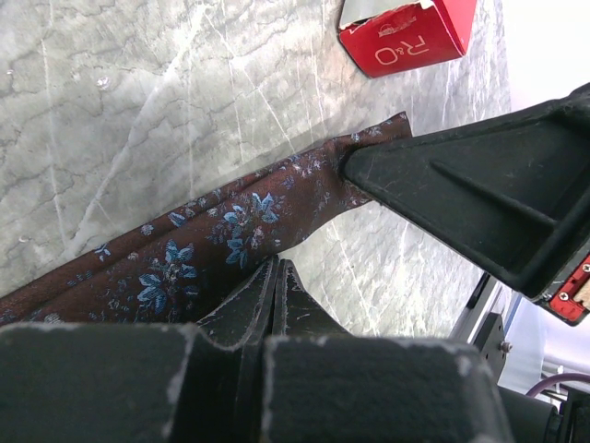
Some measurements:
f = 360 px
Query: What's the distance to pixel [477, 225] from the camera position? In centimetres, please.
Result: 13.1 centimetres
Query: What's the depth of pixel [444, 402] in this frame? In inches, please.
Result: 1.2 inches
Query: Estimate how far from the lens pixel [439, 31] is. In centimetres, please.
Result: 15.4 centimetres
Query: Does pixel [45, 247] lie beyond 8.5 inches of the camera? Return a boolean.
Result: False
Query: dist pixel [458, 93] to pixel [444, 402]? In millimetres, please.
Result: 301 millimetres
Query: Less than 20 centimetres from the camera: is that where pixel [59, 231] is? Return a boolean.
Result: True
